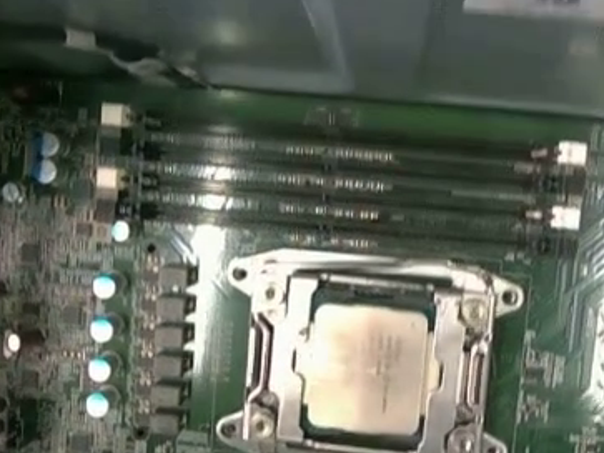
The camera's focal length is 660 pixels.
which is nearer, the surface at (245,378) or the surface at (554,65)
The surface at (554,65)
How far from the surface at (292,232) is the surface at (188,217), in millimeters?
37 mm
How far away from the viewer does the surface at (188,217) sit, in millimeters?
239 mm
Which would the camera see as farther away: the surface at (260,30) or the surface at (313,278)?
The surface at (313,278)
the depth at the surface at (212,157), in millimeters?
237 mm
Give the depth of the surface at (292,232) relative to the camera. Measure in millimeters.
234 mm
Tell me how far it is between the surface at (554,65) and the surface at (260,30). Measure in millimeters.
74 mm
